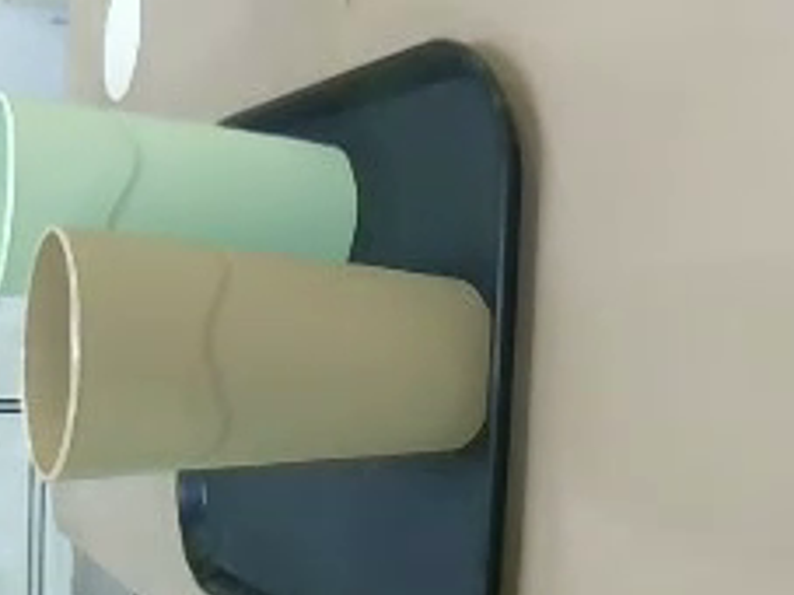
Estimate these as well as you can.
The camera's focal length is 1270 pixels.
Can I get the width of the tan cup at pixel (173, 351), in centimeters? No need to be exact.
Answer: Best guess: 7 centimeters.
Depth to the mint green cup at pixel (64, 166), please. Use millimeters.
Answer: It's roughly 486 millimeters from the lens.
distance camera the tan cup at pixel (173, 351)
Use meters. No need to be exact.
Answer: Approximately 0.39 meters.
